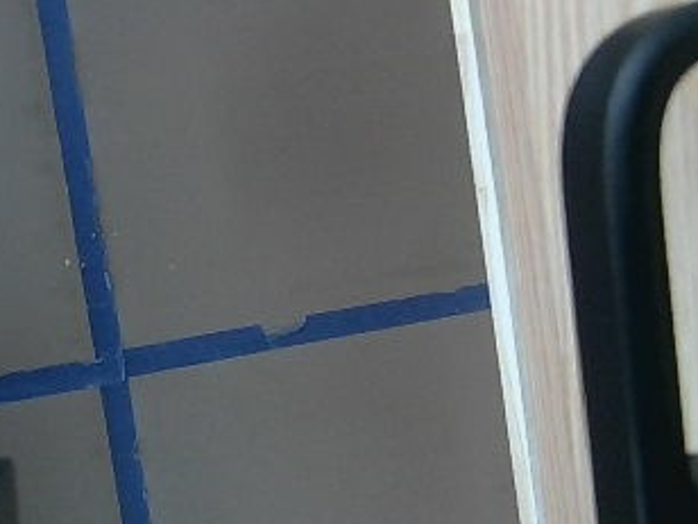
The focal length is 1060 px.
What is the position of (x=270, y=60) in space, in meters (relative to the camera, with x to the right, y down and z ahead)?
(-0.027, -0.069, 0.360)

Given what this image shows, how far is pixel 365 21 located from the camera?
367 mm

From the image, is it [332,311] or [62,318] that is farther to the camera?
[332,311]

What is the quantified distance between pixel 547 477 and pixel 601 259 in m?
0.244

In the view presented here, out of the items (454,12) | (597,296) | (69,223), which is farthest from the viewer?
(454,12)

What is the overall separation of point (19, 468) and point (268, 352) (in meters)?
0.093

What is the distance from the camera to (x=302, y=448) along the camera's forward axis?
375 millimetres

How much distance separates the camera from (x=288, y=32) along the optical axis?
14.20 inches

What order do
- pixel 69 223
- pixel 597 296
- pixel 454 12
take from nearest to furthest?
pixel 597 296
pixel 69 223
pixel 454 12

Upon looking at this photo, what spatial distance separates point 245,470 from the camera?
14.59 inches

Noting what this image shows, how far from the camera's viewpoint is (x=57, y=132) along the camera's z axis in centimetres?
34.4

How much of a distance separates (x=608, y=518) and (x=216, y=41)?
251mm

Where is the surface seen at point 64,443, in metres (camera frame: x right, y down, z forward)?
(-0.096, 0.061, 0.354)

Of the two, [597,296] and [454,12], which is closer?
[597,296]

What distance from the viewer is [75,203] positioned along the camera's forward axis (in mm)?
347

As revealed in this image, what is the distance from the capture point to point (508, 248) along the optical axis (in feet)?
1.203

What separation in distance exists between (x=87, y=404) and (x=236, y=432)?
5.2 cm

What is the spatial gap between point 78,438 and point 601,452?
0.821ft

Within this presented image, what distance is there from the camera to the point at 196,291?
0.360 m

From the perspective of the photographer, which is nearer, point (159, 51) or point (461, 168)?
point (159, 51)

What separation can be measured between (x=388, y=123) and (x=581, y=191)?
238mm

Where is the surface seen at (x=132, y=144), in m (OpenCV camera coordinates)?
(-0.073, -0.040, 0.350)

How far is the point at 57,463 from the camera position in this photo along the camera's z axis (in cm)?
35.4
